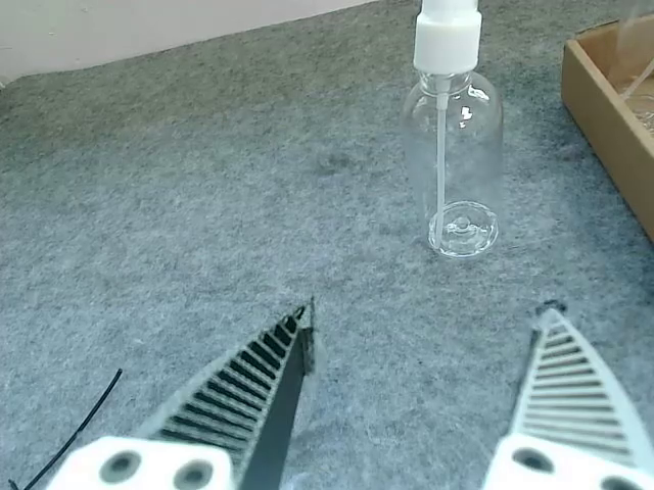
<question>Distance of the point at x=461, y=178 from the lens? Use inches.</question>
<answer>approximately 7.8 inches</answer>
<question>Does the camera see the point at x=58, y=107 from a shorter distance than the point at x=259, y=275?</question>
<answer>no</answer>
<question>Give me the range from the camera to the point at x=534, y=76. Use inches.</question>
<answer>approximately 12.0 inches</answer>
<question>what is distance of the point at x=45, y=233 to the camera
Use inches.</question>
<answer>approximately 14.0 inches</answer>
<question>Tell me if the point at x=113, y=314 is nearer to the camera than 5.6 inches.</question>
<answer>no</answer>
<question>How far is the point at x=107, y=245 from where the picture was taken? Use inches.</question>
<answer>approximately 12.8 inches</answer>
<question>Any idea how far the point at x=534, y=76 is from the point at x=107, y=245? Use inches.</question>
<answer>approximately 12.3 inches</answer>
